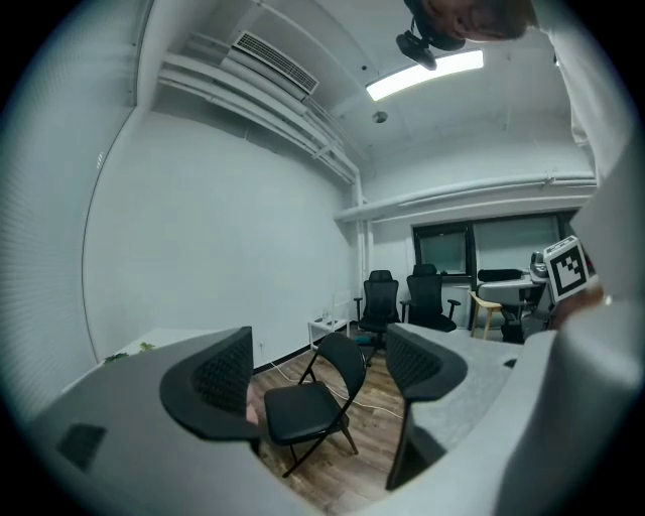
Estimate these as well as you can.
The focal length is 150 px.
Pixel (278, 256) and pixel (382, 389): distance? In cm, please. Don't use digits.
One hundred seventy-six centimetres.
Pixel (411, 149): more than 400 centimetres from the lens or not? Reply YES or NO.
NO.
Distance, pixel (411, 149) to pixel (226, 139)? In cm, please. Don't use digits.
Two hundred eighty-one centimetres.
